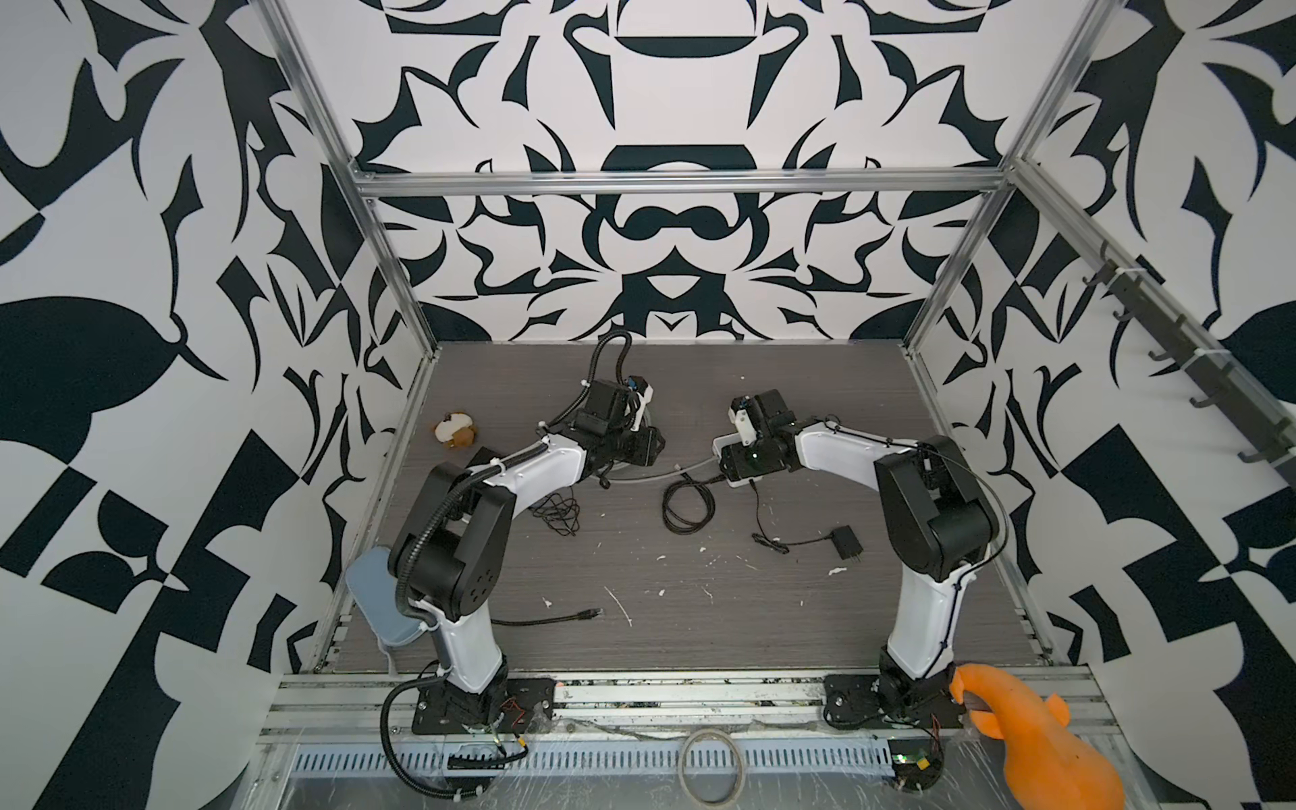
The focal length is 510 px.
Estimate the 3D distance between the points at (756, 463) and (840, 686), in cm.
35.6
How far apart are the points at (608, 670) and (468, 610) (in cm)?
38.0
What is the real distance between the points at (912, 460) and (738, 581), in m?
0.419
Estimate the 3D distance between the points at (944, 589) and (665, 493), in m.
0.501
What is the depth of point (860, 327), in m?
1.267
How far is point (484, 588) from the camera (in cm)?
52.1
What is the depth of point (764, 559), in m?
0.906
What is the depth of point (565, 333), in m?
1.270
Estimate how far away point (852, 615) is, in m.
0.850
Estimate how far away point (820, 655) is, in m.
0.805
